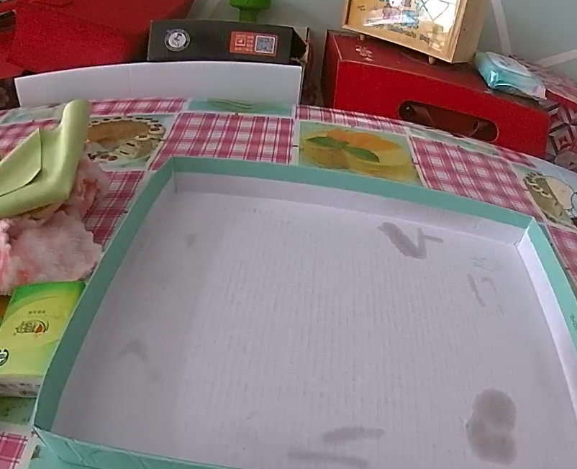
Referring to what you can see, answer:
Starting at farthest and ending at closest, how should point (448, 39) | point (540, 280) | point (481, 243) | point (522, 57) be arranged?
point (522, 57) → point (448, 39) → point (481, 243) → point (540, 280)

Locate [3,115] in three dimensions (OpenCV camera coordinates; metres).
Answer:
(-0.361, -0.185, 0.485)

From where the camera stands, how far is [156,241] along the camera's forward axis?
290mm

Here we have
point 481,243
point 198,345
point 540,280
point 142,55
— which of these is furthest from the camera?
point 142,55

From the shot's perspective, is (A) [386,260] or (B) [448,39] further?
(B) [448,39]

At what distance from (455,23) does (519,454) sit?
1.978 feet

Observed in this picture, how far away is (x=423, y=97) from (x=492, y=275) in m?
0.361

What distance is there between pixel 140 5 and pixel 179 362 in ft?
1.933

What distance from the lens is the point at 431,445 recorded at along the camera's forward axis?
18.9 cm

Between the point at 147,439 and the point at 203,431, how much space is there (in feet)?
0.088

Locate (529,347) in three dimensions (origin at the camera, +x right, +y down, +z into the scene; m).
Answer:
(0.156, 0.063, 0.249)

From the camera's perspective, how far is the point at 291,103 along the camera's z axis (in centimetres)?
55.8

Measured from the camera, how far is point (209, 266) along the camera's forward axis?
27.5cm

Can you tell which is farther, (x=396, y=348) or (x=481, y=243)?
(x=481, y=243)

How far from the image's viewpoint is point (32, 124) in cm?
45.6

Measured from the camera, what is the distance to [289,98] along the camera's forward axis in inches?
21.85

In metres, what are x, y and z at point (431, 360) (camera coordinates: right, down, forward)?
(0.081, 0.067, 0.231)

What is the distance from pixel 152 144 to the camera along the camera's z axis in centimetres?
41.5

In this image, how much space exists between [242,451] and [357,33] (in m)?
0.753

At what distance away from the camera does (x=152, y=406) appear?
192mm

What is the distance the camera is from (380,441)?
18.9 centimetres

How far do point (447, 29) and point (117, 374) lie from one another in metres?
0.642
